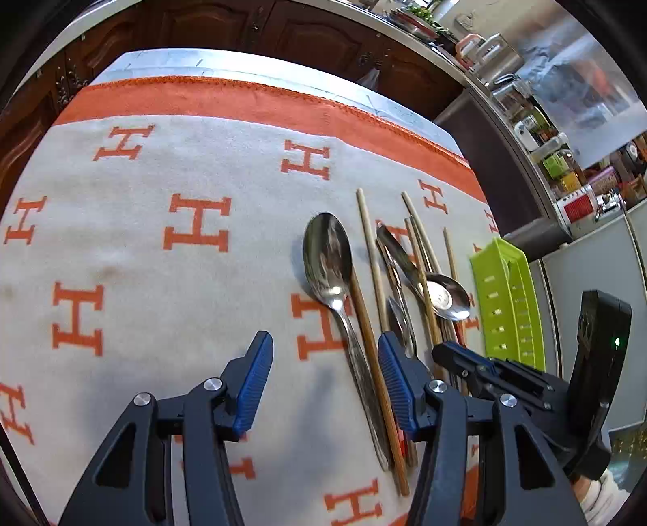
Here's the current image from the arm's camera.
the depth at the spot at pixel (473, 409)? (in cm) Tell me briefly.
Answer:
The z-distance from the camera to the spot at pixel (473, 409) is 6.6 centimetres.
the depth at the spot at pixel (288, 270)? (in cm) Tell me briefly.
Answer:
The z-distance from the camera to the spot at pixel (288, 270) is 17.1 centimetres.
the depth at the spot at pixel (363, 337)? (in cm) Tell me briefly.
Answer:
The z-distance from the camera to the spot at pixel (363, 337) is 17.5 centimetres.
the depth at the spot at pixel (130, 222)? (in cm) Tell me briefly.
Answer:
The z-distance from the camera to the spot at pixel (130, 222) is 13.2 centimetres.
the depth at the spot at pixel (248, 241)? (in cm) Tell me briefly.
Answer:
The z-distance from the camera to the spot at pixel (248, 241) is 16.6 centimetres.
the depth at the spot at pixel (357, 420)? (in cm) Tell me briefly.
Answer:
The z-distance from the camera to the spot at pixel (357, 420) is 14.9 centimetres.
